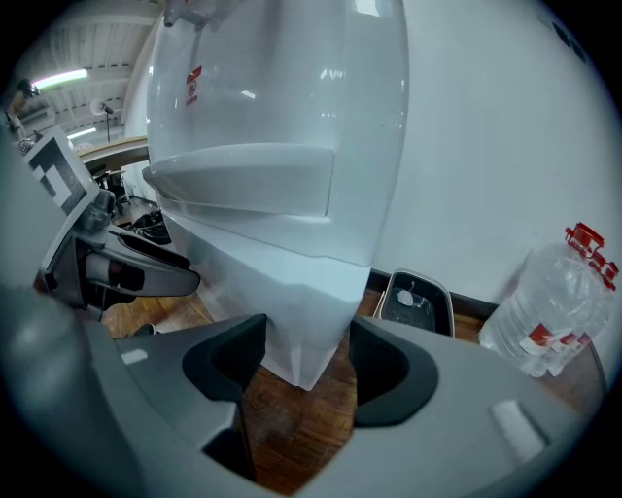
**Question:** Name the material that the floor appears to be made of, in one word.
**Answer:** Wood

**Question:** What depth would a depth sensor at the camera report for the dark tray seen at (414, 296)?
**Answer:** roughly 34.3 centimetres

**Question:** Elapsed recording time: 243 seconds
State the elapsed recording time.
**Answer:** 243 seconds

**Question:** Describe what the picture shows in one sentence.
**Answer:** A fisheye view past a gripper's grey jaws with black tips shows a large glossy white object in front, with a dark bin and clear plastic bottles with red caps by a white wall.

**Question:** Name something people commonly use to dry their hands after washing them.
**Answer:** A towel

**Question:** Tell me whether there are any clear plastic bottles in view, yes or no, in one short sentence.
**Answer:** Yes, there are clear plastic bottles on the right.

